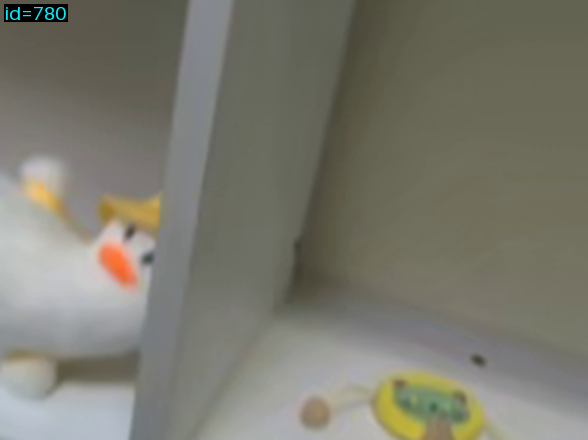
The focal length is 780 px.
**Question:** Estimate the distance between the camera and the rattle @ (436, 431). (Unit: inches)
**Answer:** 12.8 inches

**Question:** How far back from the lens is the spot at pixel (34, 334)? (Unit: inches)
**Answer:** 11.9 inches

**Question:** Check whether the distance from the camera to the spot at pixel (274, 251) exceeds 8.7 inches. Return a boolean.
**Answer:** True

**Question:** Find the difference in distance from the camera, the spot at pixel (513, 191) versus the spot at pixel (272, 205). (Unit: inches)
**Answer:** 3.0 inches

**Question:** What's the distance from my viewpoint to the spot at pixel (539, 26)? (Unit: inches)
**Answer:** 15.0 inches

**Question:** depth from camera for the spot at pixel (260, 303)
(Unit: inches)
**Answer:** 14.5 inches

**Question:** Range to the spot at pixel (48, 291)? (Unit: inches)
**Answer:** 11.7 inches

